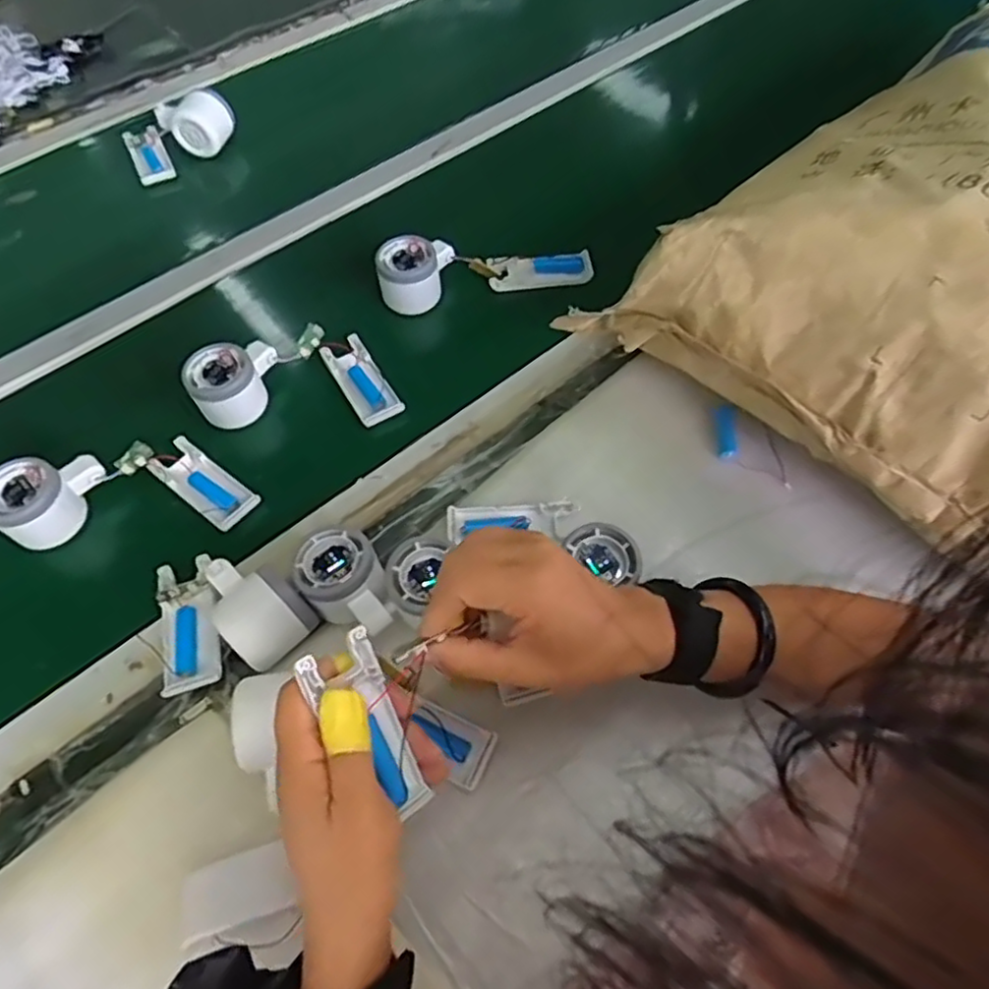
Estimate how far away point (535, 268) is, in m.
0.68
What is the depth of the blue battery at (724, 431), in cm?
57.0
